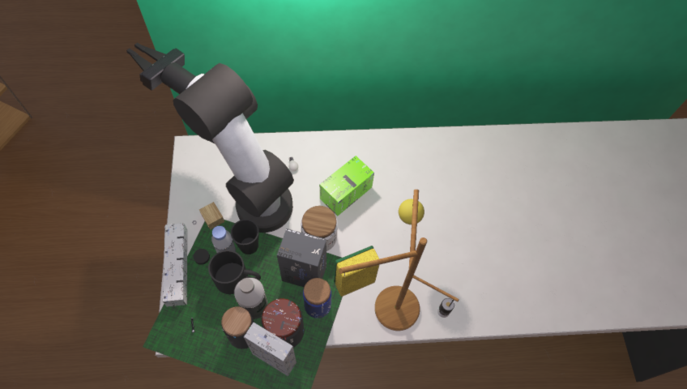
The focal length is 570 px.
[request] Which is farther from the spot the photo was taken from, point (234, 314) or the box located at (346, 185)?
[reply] The box located at (346, 185).
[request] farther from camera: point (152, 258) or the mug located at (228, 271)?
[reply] Point (152, 258).
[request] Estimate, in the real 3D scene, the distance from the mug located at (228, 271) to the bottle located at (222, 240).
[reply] About 0.10 m.
